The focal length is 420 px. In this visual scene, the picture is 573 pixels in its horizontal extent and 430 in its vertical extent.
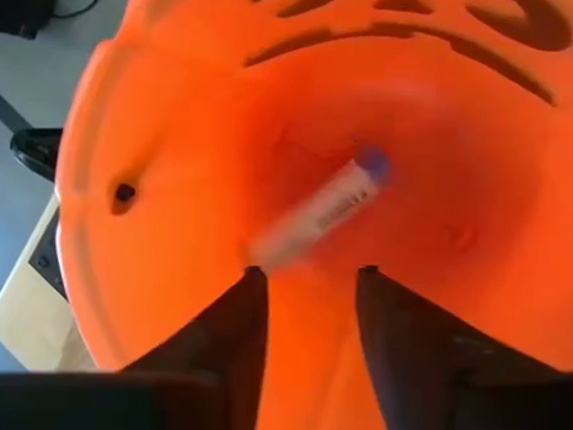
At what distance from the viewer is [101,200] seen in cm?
14.5

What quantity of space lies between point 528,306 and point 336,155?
117 millimetres

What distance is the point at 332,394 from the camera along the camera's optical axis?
16.1 centimetres

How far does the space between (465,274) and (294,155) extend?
11.0 centimetres

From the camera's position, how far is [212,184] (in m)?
0.195

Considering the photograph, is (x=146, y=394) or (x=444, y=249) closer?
(x=146, y=394)

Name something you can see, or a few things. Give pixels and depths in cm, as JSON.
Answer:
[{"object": "blue-and-white candy", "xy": [319, 209], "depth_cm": 22.6}]

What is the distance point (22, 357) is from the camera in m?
0.347

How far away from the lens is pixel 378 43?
0.188 metres

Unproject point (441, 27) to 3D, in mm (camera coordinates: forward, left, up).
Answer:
(158, -59, 71)

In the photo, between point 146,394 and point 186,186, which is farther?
point 186,186

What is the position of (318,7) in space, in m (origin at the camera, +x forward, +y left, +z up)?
(0.149, -0.012, 0.075)

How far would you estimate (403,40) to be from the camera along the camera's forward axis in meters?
0.183

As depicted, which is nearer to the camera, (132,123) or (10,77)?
(132,123)

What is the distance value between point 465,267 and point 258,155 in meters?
0.123

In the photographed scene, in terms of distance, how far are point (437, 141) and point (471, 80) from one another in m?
0.036

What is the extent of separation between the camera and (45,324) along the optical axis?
32.9cm

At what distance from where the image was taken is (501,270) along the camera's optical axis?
0.190 metres
